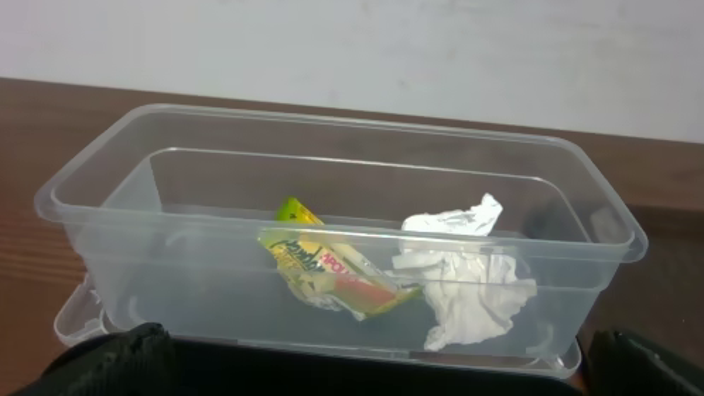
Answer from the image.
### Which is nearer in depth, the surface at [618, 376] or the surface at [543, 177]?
The surface at [618, 376].

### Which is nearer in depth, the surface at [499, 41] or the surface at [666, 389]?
The surface at [666, 389].

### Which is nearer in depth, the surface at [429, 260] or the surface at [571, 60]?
The surface at [429, 260].

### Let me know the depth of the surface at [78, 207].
9.4 in.

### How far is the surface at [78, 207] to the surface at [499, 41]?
19.2 in.

